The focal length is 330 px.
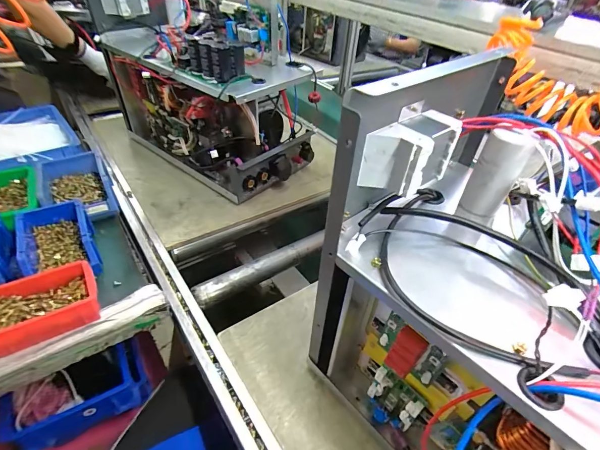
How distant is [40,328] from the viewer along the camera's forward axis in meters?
0.461

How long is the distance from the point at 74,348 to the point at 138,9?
83.9 cm

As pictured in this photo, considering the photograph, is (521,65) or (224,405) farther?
(521,65)

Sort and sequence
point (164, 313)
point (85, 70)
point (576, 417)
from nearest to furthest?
1. point (576, 417)
2. point (164, 313)
3. point (85, 70)

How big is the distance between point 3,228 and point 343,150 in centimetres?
62.1

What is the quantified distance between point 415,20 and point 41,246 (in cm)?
90.0

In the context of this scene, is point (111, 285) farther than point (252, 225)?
No

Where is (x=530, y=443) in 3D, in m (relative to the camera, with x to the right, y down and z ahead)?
(0.188, 0.179, 0.256)

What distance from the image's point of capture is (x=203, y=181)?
0.853m

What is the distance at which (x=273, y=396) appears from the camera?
18.20 inches

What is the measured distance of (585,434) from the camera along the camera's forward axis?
206mm

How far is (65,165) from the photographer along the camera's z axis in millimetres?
736

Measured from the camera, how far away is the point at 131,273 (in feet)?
1.944

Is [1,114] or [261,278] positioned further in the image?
[1,114]

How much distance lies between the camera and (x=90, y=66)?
1134 mm

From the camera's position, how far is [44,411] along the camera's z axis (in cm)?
59.7

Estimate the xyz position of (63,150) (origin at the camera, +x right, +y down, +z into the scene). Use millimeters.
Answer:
(-526, -164, 749)

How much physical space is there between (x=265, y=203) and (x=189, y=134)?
0.270m

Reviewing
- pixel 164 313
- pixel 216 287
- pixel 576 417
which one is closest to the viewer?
pixel 576 417

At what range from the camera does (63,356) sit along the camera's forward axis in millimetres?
472

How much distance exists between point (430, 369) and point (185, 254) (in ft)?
1.854

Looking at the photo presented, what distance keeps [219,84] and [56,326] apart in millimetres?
493

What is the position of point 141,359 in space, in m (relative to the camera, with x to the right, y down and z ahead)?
(-0.374, 0.320, 0.766)
